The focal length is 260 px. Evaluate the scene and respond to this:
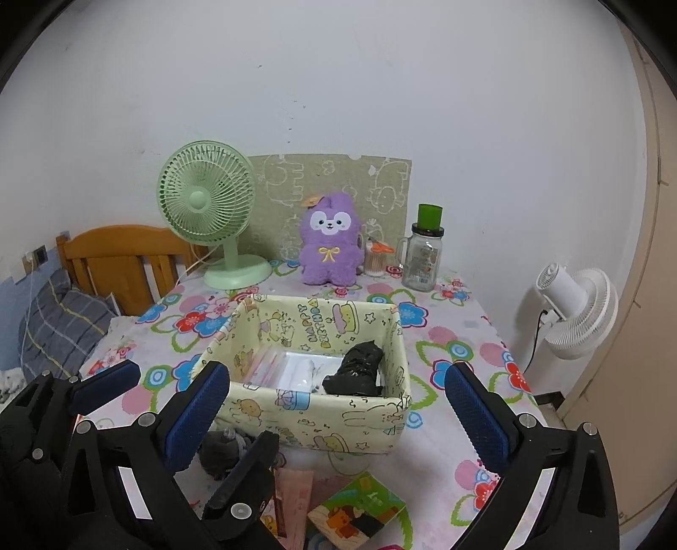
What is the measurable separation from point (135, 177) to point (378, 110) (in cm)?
76.1

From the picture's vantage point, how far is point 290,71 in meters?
0.470

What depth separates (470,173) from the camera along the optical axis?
0.559m

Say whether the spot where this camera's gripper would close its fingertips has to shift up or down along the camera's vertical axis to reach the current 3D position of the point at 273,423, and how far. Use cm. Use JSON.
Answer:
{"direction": "down", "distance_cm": 8.4}

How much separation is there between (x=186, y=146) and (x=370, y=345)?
46.6 centimetres

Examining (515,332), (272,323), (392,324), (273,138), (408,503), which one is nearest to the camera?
(408,503)

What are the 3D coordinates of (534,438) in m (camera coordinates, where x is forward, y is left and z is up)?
(0.052, -0.060, -0.045)

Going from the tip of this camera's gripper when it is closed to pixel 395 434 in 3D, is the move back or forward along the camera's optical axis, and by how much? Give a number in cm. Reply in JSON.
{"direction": "forward", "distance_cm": 8.0}

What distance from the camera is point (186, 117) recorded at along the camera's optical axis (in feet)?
1.716

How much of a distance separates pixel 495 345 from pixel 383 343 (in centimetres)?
23.4

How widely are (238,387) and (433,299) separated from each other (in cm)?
44.5

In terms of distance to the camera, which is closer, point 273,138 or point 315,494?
point 315,494

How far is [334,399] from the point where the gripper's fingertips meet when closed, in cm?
7.8

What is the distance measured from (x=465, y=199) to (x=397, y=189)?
185 mm

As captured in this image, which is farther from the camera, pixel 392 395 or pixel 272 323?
pixel 272 323

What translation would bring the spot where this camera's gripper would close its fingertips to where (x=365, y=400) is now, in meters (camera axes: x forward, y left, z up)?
(0.060, -0.022, -0.049)

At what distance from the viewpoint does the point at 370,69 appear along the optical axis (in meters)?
0.458

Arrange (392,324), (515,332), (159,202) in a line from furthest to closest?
(515,332), (159,202), (392,324)

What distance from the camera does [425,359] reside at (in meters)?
0.367

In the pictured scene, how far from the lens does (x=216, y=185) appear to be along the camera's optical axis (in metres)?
0.410

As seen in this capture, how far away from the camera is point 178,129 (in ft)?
1.766

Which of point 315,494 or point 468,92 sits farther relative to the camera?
point 468,92

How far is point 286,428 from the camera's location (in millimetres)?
214

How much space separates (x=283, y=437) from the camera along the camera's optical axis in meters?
0.224

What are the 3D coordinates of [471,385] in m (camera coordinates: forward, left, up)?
(0.087, -0.052, -0.037)

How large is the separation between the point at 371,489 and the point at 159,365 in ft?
1.136

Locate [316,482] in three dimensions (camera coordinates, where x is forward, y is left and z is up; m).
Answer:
(0.204, 0.019, -0.189)
